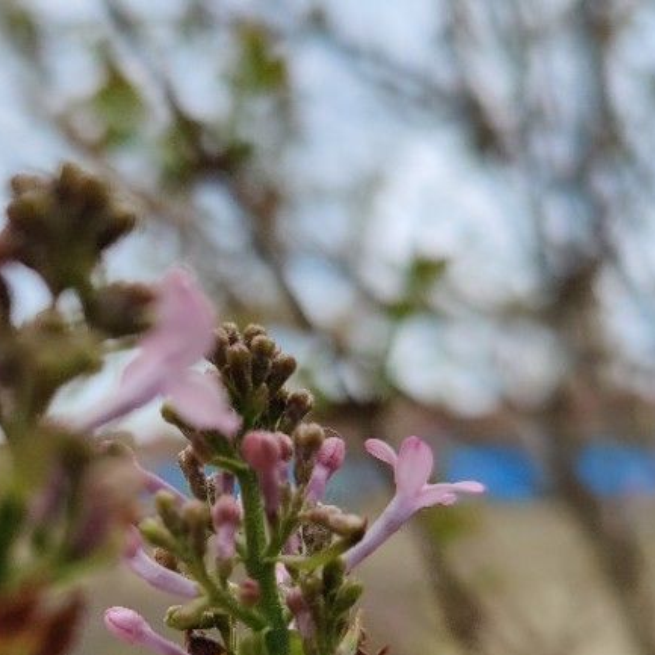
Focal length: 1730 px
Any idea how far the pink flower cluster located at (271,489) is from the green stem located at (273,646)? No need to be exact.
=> approx. 0.01 metres
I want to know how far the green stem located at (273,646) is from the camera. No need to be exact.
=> approx. 0.12 metres
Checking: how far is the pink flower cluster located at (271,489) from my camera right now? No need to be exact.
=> approx. 0.12 metres
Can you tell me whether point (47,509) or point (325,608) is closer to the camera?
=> point (47,509)
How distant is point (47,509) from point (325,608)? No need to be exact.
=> approx. 0.03 metres
